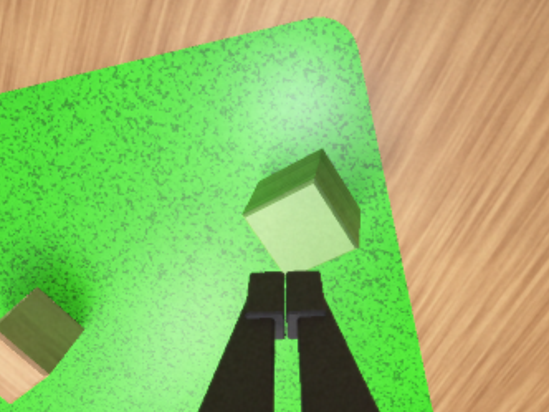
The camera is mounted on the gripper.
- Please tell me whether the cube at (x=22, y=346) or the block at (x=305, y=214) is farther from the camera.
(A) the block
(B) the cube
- B
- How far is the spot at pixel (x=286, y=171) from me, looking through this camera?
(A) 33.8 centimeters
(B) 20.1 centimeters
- B
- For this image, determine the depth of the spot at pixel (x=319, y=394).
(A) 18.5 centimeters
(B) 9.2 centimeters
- B
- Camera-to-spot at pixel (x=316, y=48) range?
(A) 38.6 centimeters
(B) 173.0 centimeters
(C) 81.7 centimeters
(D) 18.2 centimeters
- D
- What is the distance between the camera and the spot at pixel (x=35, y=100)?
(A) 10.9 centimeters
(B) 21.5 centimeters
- B
